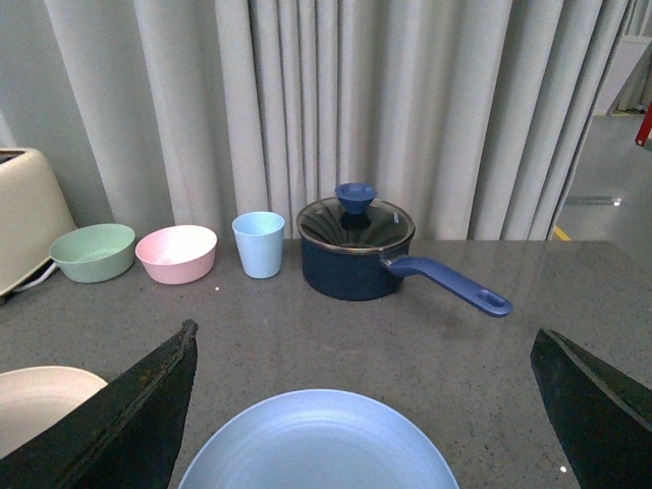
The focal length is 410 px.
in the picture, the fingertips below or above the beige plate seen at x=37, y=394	Above.
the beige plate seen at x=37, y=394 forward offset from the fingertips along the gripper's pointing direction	197 millimeters.
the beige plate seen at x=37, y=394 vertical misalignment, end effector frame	257 millimeters down.
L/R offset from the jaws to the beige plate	297 millimeters to the left.
